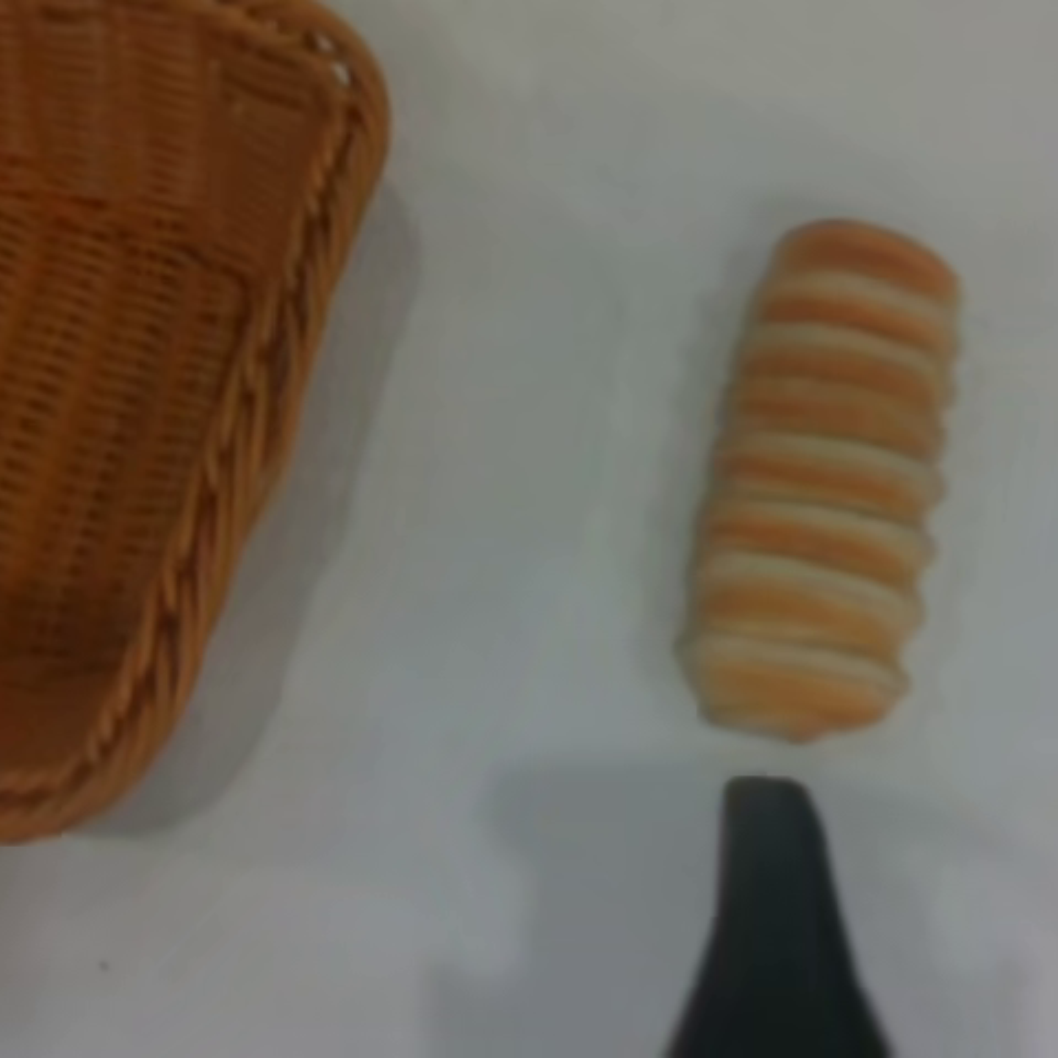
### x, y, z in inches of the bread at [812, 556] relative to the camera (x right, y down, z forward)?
(2.7, 0.2, 13.6)

